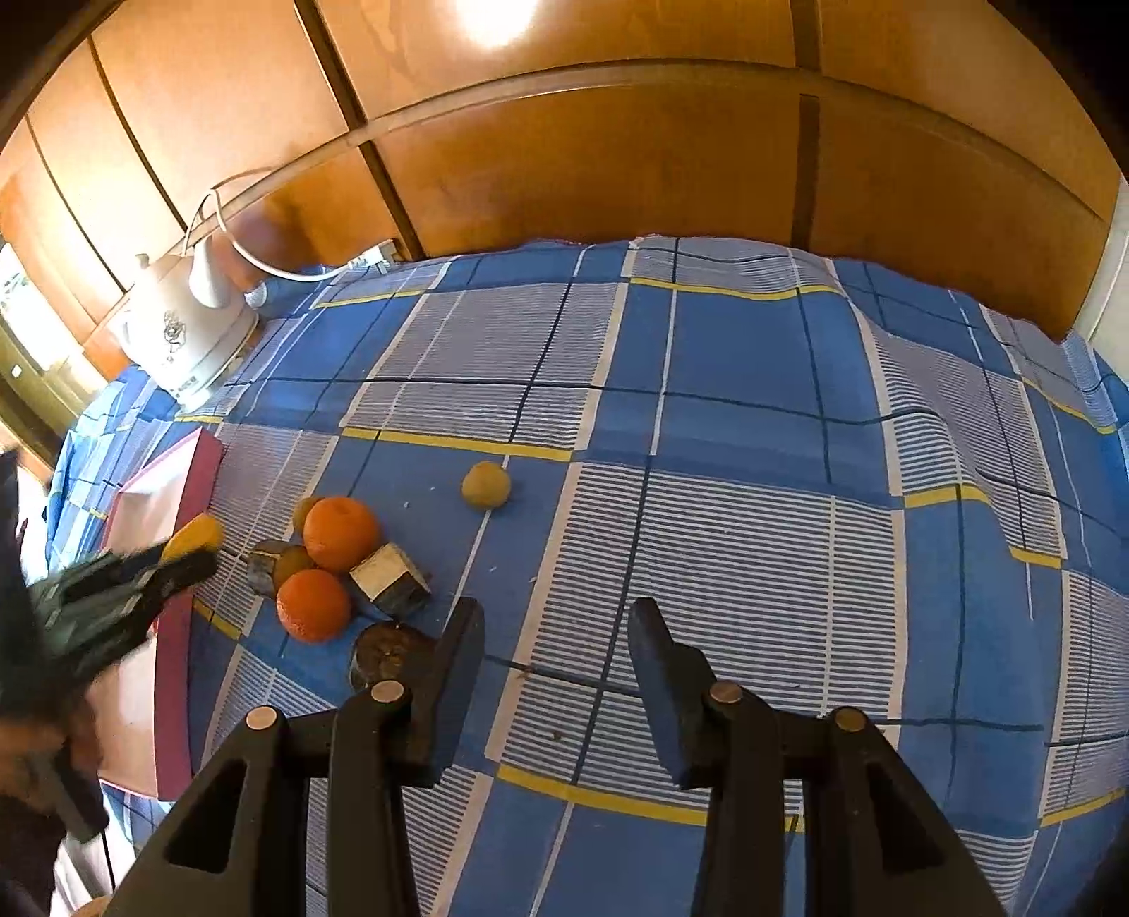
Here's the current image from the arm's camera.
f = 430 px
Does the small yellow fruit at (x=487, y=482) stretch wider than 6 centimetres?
No

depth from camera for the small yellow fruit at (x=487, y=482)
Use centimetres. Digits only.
21.2

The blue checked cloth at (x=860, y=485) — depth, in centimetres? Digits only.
18.2

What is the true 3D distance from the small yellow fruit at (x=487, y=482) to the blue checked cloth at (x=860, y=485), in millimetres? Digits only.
192

